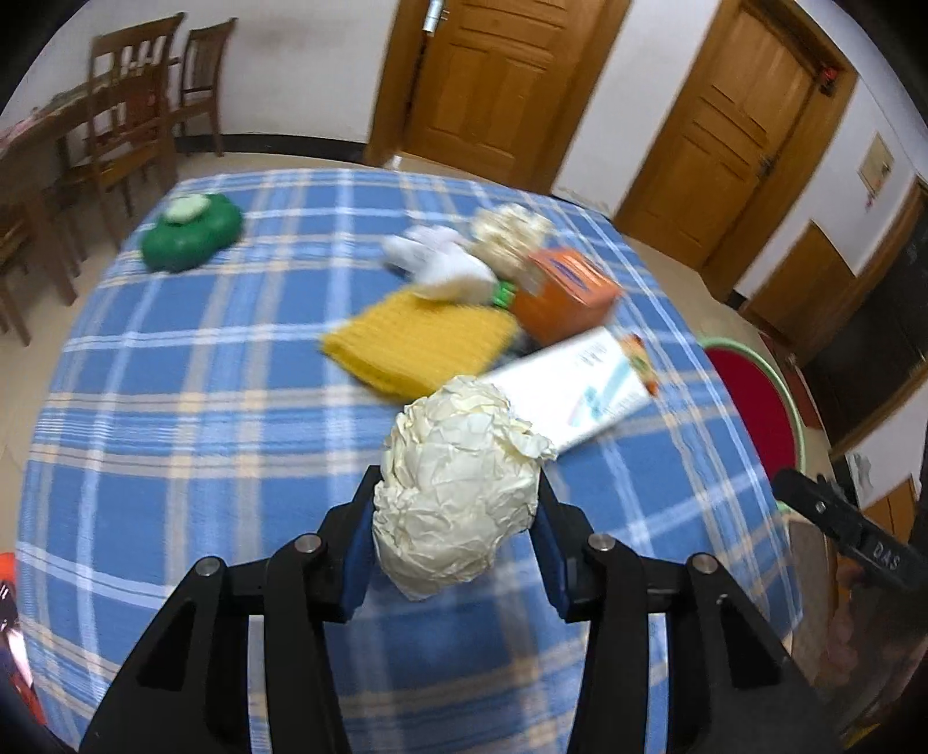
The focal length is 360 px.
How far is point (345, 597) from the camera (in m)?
0.063
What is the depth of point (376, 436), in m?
0.173
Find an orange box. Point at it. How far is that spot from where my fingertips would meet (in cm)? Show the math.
Where the fingertips would meet: pixel (459, 476), depth ≈ 13.1 cm
Orange box: pixel (565, 297), depth ≈ 17.8 cm
Ahead = object depth - fingertip depth = 17.8 - 13.1 = 4.7 cm
Right of the fingertips ≈ 5.6 cm
Down from the fingertips ≈ -8.0 cm
Total distance = sqrt(ahead^2 + right^2 + down^2) = sqrt(4.7^2 + 5.6^2 + (-8.0)^2) = 10.8 cm
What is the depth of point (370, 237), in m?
0.270
